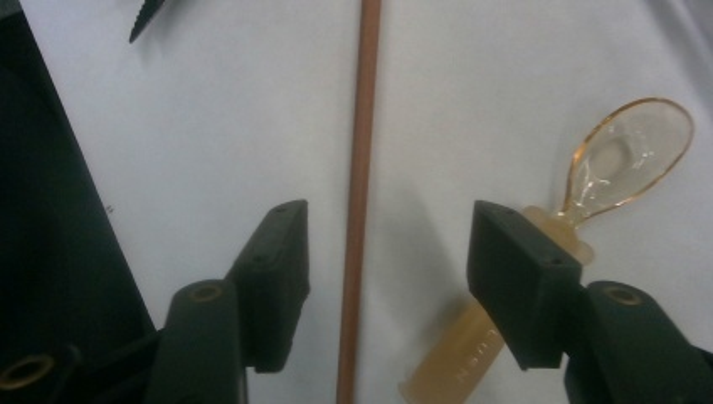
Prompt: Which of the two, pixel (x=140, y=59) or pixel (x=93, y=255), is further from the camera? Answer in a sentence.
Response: It would be pixel (x=93, y=255).

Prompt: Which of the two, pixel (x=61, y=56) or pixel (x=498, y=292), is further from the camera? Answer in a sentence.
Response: It would be pixel (x=61, y=56).

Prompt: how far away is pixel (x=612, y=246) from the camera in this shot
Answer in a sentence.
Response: Its depth is about 13.1 centimeters.

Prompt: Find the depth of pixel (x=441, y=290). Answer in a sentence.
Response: The camera is 13.4 centimeters from pixel (x=441, y=290).

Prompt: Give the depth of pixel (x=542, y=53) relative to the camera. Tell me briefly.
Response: Maybe 13.6 centimeters.

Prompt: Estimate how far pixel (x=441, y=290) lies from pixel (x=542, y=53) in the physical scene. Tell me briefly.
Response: Looks like 9.6 centimeters.

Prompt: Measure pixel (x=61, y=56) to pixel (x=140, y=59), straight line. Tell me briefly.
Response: About 3.3 centimeters.

